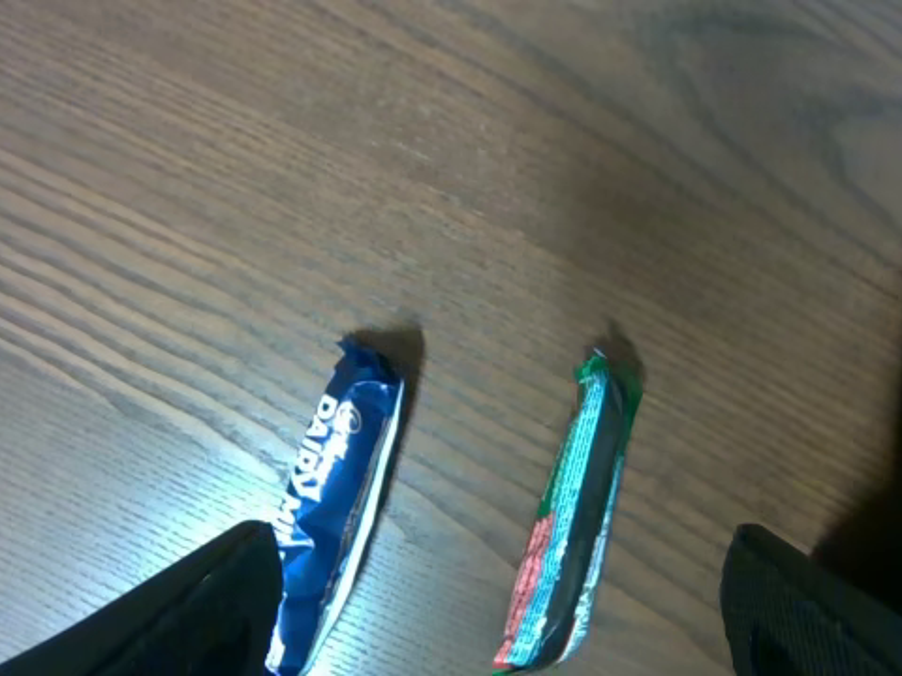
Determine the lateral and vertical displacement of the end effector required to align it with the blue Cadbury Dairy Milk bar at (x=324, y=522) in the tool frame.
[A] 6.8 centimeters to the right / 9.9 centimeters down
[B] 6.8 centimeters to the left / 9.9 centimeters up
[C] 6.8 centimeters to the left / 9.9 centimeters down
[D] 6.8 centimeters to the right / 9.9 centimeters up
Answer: C
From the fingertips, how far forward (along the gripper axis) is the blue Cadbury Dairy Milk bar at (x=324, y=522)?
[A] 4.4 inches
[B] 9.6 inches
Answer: A
